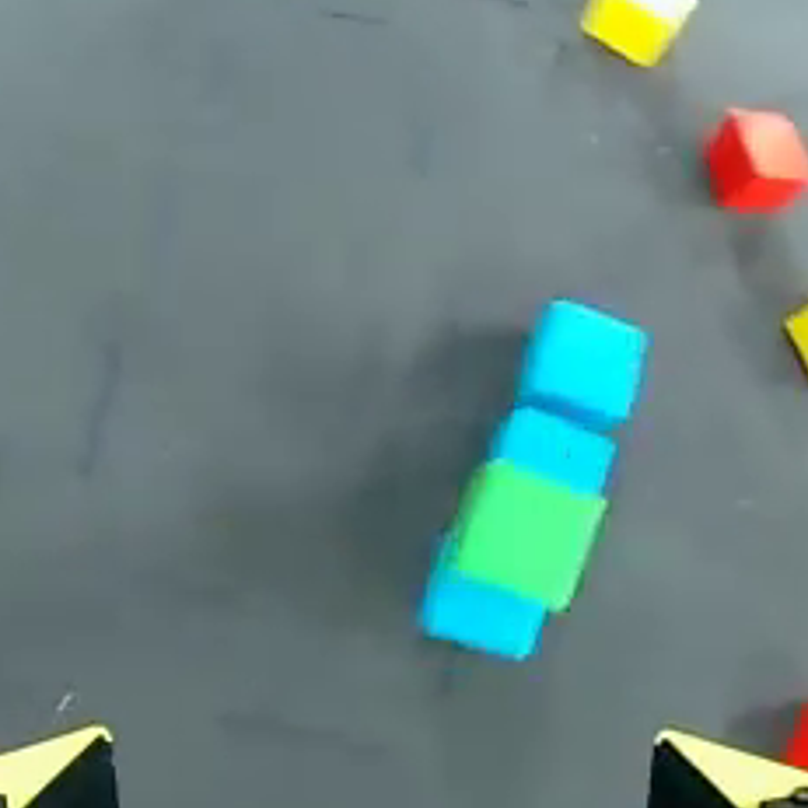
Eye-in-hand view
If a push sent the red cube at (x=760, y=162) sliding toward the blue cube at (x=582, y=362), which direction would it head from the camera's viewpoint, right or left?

left

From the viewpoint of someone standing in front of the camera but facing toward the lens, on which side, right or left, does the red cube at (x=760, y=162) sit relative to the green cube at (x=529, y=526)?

left

